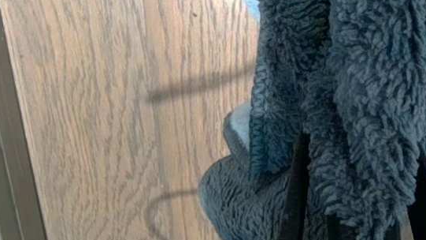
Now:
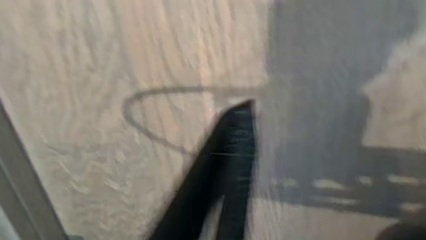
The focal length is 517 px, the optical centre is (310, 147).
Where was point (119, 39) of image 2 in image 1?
[159, 147]
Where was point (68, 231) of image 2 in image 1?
out of view
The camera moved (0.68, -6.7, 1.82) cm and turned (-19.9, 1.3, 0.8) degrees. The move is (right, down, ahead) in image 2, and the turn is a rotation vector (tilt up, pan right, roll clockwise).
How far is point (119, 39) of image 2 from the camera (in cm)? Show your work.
In image 1: (159, 147)
Lens distortion: small
Without the rotation = (159, 147) rotated by (19.9, -1.3, -0.8) degrees = (135, -38)
Parallax in y = -38 − 39 = -77 px
Pixels from centre = -38 − 147 = -185 px
Depth = (focal length × move down − pixels from centre × move ahead) / parallax = (517 × (-6.7) − (-185) × 1.82) / (-77) = (-3463.9 − (-336.7)) / (-77) = -3127.2 / (-77) = 40.6 cm
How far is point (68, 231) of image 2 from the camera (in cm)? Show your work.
In image 1: out of view, so can't triangulate
Depth by eye ≈ 57.6 cm
